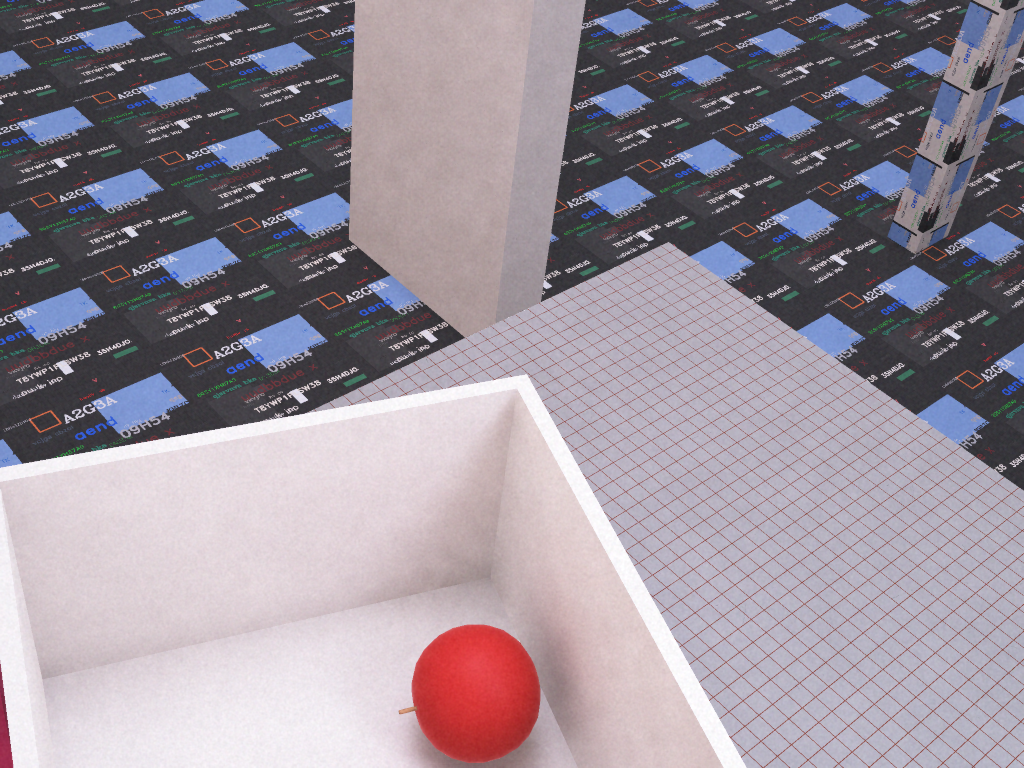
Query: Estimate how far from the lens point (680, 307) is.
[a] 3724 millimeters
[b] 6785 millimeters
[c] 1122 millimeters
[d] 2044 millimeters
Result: c
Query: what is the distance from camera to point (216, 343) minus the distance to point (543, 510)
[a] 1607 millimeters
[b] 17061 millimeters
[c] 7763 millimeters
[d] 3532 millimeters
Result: a
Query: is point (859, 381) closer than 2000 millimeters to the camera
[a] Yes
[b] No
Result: a
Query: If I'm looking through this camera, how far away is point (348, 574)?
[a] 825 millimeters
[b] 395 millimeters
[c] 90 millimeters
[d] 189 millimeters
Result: a
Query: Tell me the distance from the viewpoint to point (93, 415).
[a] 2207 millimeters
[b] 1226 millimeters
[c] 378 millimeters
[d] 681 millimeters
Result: a
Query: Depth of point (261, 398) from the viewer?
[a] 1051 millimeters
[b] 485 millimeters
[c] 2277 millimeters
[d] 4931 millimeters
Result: c
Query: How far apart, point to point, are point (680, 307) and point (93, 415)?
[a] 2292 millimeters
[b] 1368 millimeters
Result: b
